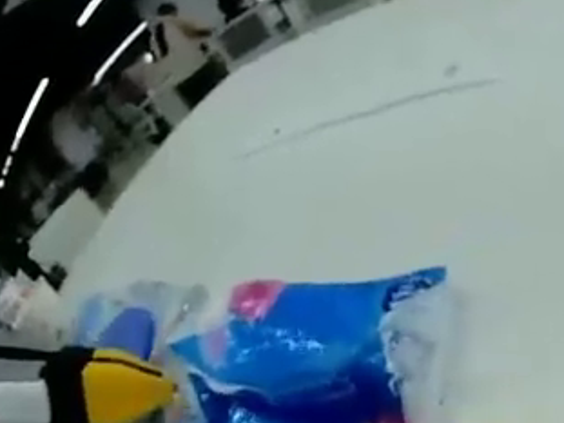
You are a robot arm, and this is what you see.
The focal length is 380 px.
[request] Distance of the blue pack @ [292, 362] from the lens? Tell me briefly.
[reply] 15.0 centimeters, roughly.
[request] what depth is the spot at [262, 222] at
Tell me briefly.
[reply] About 30.1 centimeters from the camera.
[request] How far off is the spot at [492, 253] from whoever took this picture? Tell me briefly.
[reply] Approximately 15.2 centimeters.
[request] Which is the more faraway one, the spot at [448, 122] or the spot at [136, 115]? Tell me briefly.
[reply] I'd go with the spot at [136, 115].
[request] how far behind the spot at [262, 354], depth-wise, is the spot at [122, 280]? Tell me briefly.
[reply] Approximately 26.0 centimeters.
[request] the depth at the spot at [488, 88]? Tell me briefly.
[reply] Estimated at 25.7 centimeters.
